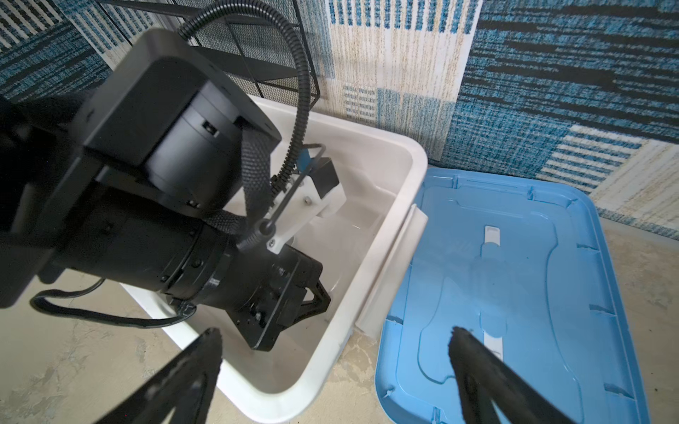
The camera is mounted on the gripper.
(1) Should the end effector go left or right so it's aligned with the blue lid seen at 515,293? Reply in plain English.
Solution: Relative to the end effector, the blue lid seen at 515,293 falls on the right.
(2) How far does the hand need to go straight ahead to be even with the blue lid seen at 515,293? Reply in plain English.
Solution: The axial distance from the jaws to the blue lid seen at 515,293 is 15.6 centimeters.
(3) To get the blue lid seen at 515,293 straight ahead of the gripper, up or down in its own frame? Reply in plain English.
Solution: In the gripper's own frame, pointing straight at the blue lid seen at 515,293 requires the gripper to move down.
